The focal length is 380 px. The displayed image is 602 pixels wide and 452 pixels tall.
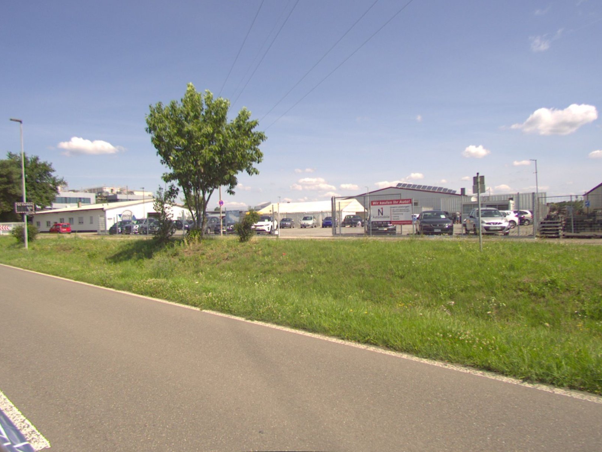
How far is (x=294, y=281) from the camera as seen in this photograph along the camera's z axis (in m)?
9.60

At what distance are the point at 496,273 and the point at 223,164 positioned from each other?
10643 mm

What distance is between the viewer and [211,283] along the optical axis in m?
10.4

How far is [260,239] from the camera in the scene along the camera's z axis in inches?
582

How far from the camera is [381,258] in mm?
9509

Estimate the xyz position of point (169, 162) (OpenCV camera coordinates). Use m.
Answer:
(-5.38, -2.51, 15.11)

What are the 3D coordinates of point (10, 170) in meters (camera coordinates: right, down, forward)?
(-39.98, -7.36, 50.29)

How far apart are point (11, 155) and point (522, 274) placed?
70.5 m

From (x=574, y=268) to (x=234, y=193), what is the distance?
12.7 m

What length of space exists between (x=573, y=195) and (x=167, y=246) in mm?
21785

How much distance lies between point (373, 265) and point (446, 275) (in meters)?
1.81

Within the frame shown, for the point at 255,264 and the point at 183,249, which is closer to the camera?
the point at 255,264

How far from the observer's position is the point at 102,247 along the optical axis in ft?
64.9

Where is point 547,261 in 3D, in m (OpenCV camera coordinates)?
(4.84, 0.67, 7.54)

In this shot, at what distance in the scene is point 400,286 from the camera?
809 centimetres

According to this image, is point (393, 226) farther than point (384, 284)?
Yes

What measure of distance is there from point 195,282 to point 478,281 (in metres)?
7.17

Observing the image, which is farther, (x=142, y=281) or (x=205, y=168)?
(x=205, y=168)

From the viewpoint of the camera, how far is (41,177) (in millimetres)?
59760

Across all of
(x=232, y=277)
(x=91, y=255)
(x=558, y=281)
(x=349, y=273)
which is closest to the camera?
(x=558, y=281)

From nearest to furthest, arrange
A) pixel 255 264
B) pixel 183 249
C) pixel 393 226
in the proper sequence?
1. pixel 255 264
2. pixel 183 249
3. pixel 393 226

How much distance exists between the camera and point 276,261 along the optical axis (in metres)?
11.3

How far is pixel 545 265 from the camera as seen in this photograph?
24.4 ft
